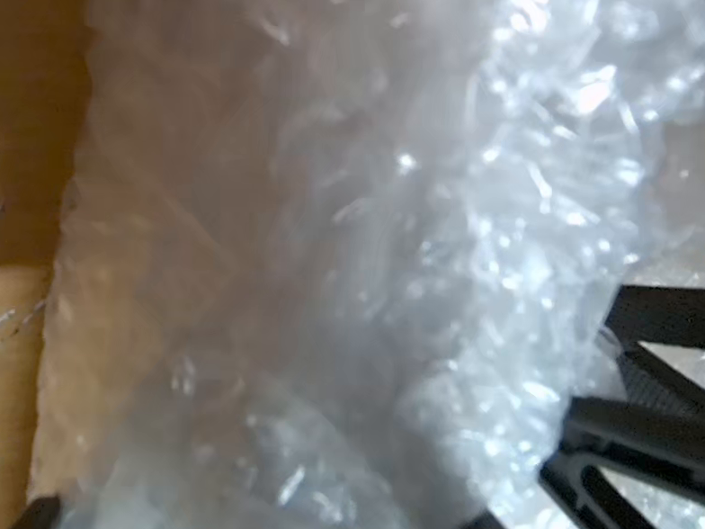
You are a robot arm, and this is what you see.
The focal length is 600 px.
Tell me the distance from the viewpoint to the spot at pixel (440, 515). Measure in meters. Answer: 0.092 m
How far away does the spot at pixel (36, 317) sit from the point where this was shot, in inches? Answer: 5.0 in
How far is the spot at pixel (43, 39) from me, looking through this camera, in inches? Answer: 3.9 in
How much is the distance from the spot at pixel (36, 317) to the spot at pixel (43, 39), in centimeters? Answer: 5.8 cm
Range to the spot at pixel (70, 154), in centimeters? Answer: 11.4 cm
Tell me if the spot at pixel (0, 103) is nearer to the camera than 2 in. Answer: no
